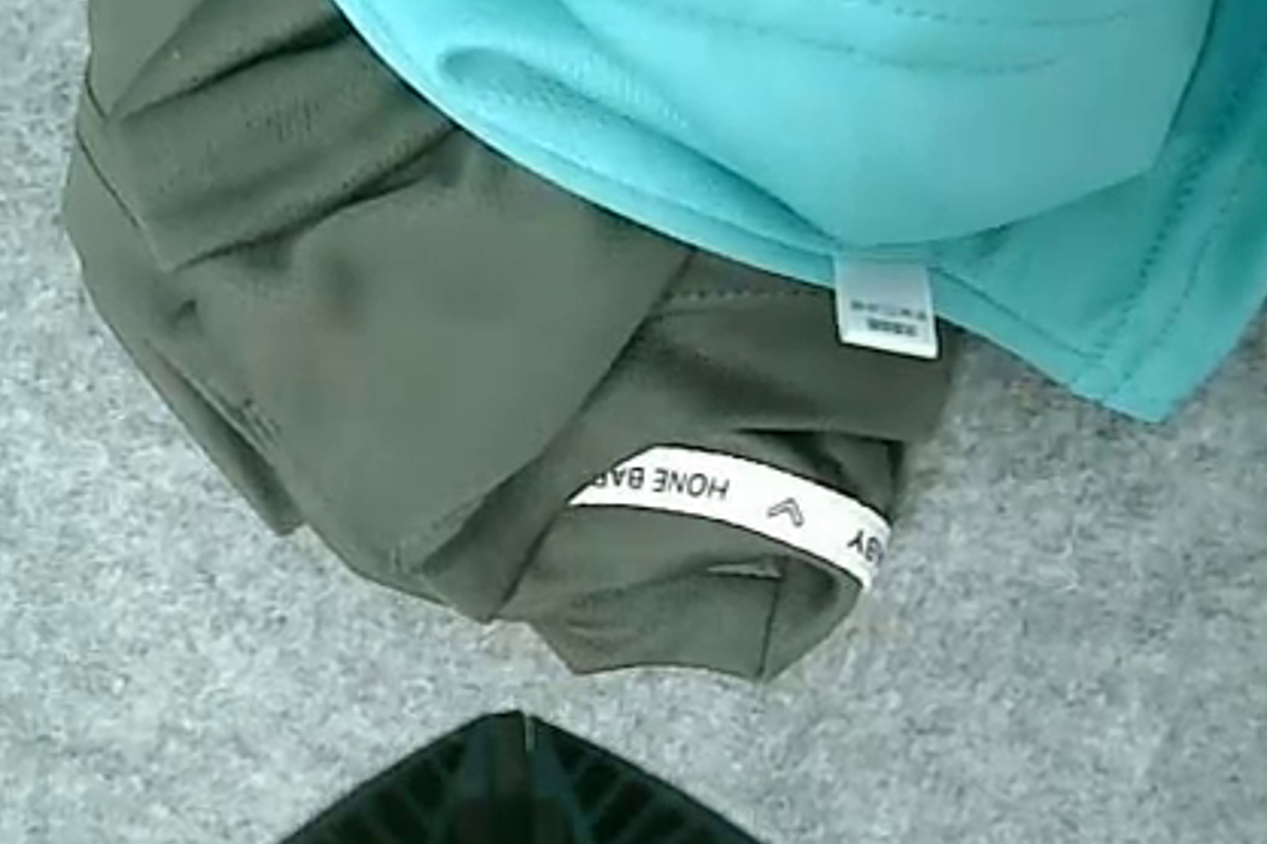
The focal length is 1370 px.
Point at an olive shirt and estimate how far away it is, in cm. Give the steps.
Position in the image: (429, 338)
Opposite edges: (89, 12), (843, 614)
Size in pixels = sqrt((843 - 89)**2 + (614 - 12)**2) = 965 px
Real size ~ 14.2 cm
Distance = focal length * real size / size in pixels = 1370 * 14.2 / 965 = 20.2 cm
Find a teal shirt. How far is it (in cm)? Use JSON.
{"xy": [852, 4], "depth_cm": 15.0}
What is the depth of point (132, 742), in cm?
24.5
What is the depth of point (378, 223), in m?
0.179
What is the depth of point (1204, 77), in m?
0.199
